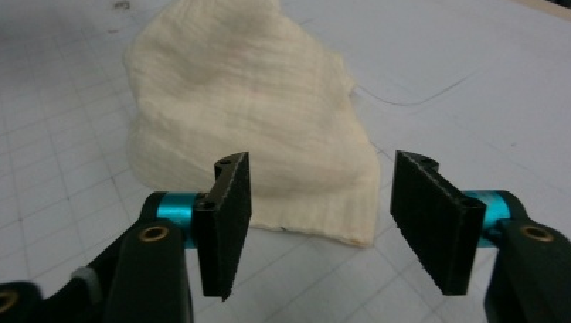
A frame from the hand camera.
Q: From the camera, how far is the spot at x=313, y=252? No need to be exact. Tell me briefly.
A: The spot at x=313, y=252 sits about 15 cm away.
Q: Is the separation between the spot at x=466, y=88 and the camera under 30 cm?
A: yes
Q: What depth would a depth sensor at the camera report for the spot at x=106, y=223? No need to be exact. Tell me briefly.
A: I'd estimate 16 cm.
Q: What's the z-distance of the spot at x=410, y=204 from the camera? No need to be exact. Tell me briefly.
A: I'd estimate 9 cm.
Q: Measure the spot at x=282, y=196 to the spot at x=410, y=204, straight line. No need to be exact. Tell me briefly.
A: ~8 cm
Q: I want to know how far the spot at x=13, y=301 is from the camera. No need to be exact. Tell me briefly.
A: The spot at x=13, y=301 sits about 5 cm away.
Q: Measure the spot at x=466, y=88 to the spot at x=274, y=240, straight line. No need to be exact. Tell me briefly.
A: Looks like 18 cm.
Q: From the camera, how far is the spot at x=274, y=240? No need to be exact. Tell me briefly.
A: About 15 cm from the camera.
